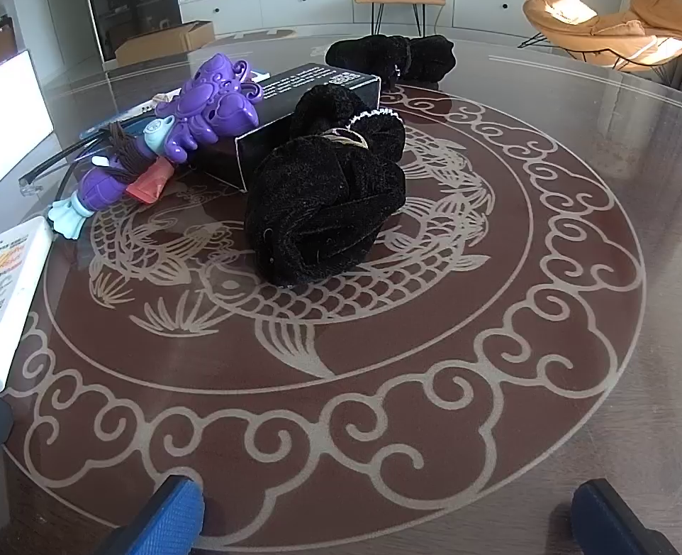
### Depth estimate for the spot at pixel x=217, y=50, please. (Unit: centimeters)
Around 48.5 cm

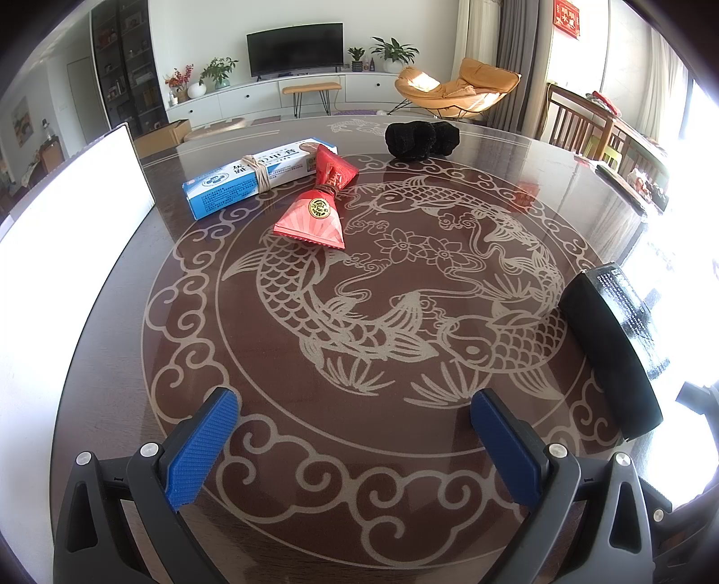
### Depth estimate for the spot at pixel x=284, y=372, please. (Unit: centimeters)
Around 11.7 cm

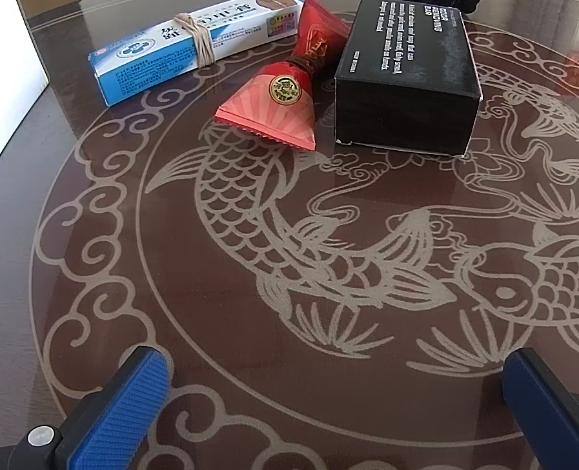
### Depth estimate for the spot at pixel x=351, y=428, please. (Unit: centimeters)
Around 9.8 cm

